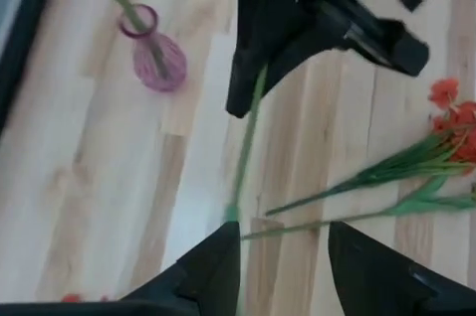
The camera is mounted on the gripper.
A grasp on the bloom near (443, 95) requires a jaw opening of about 3.3 cm.
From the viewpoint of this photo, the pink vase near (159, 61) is 34.9 cm away.
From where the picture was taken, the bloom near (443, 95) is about 41.7 cm away.
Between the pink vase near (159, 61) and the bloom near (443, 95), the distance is 35.6 cm.
